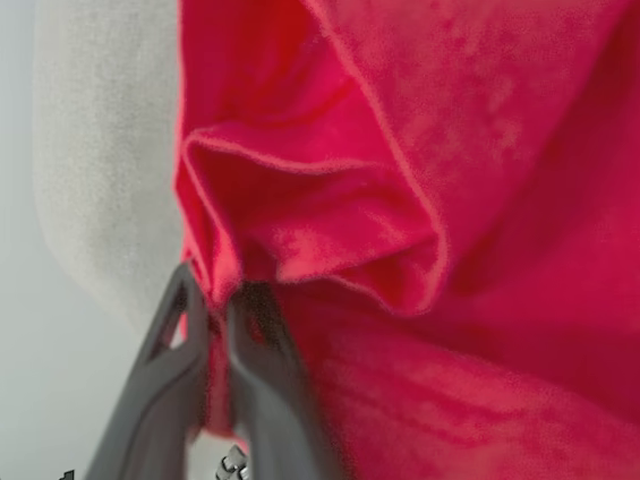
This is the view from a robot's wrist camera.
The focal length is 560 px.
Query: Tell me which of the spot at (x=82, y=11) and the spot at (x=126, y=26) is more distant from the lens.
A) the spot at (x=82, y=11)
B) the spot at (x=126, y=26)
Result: A
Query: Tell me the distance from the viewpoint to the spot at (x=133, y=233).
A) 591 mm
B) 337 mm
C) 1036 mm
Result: B
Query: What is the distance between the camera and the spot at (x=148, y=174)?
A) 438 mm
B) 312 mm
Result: B
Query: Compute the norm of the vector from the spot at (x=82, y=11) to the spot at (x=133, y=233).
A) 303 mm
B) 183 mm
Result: B
